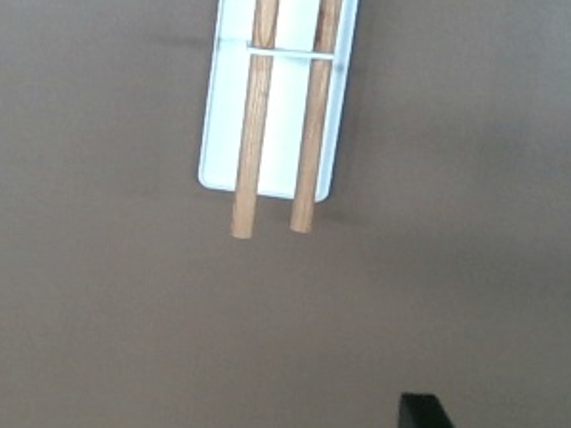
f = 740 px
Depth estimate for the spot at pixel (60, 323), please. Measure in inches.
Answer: It's roughly 24.8 in from the lens.
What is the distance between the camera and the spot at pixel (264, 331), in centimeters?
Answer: The depth is 63.6 cm.
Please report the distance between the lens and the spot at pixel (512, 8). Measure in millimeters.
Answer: 574 mm from the camera.
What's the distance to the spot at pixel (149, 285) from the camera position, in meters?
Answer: Close to 0.622 m.
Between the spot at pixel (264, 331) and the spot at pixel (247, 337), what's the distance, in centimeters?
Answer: Roughly 1.5 cm in a straight line.
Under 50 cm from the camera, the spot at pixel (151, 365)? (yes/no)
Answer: no
